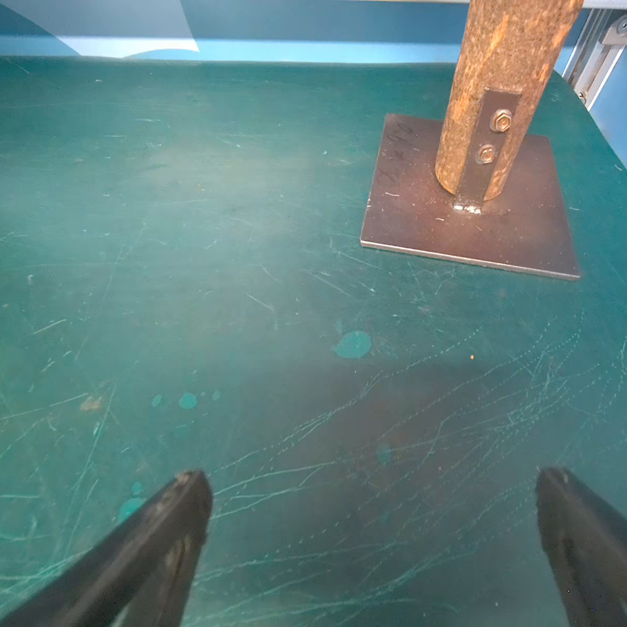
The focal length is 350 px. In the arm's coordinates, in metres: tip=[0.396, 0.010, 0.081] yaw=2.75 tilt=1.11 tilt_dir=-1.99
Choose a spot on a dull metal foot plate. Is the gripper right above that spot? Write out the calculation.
Dull metal foot plate: at (517, 238)
Going straight down, the gripper lands at: (355, 529)
Gap right in the picture ≈ 0.109 m
Gap up in the picture ≈ 0.164 m
Picture right, in the arm's axes = (cos(yaw), sin(yaw)) = (cos(2.75), sin(2.75)) = (-0.924, 0.382)
Picture up, in the arm's axes = (-sin(yaw), cos(yaw)) = (-0.382, -0.924)
Move = gap right * picture right + gap up * picture up = 0.109 * (-0.924, 0.382) + 0.164 * (-0.382, -0.924) = (-0.163, -0.110) m
Target = tip + move = (0.396, 0.010) + (-0.163, -0.110) = (0.233, -0.100) m
Distance to move = sqrt((-0.163)^2 + (-0.110)^2) = 0.197 m
Lined up (within 0.02 m)? 0.197 >= 0.02, so no
